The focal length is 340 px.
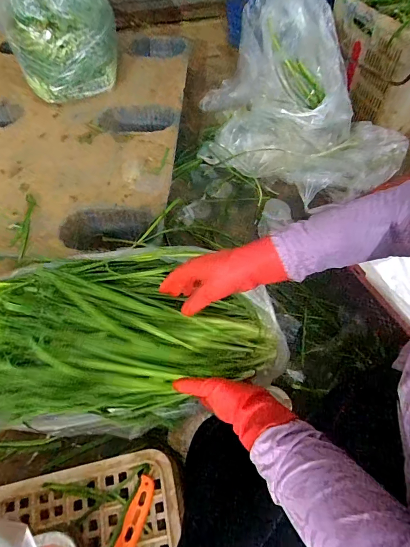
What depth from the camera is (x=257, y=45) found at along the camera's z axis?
0.903 m

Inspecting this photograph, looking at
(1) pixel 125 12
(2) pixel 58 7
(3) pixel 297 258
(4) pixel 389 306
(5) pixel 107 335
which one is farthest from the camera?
(1) pixel 125 12

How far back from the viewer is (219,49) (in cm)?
125.3

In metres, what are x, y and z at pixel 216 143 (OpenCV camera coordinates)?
(0.033, -0.375, 0.946)

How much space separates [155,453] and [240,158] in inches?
29.66

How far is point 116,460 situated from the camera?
20.37 inches

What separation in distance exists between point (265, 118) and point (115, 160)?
457mm

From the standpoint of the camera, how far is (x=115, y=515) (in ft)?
1.625

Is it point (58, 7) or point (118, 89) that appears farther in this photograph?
point (118, 89)

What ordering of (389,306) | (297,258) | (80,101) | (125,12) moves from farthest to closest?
(125,12) → (80,101) → (389,306) → (297,258)

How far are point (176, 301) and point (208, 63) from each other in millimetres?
1076

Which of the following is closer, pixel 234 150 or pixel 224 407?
pixel 224 407

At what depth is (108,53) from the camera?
2.904 feet

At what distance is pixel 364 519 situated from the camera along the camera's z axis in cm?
27.9

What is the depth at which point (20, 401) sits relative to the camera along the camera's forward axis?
19.13 inches

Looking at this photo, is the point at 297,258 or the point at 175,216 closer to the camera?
the point at 297,258

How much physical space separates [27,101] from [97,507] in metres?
0.988

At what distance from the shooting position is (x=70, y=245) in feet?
2.479

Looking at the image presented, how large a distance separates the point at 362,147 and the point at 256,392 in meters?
0.801

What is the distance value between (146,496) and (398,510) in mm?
324

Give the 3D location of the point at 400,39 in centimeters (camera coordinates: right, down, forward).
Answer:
(47.7, -57.3, 79.0)

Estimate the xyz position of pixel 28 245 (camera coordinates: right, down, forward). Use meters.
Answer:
(-0.386, -0.063, 0.732)

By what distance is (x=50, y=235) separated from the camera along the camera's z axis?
2.441 feet
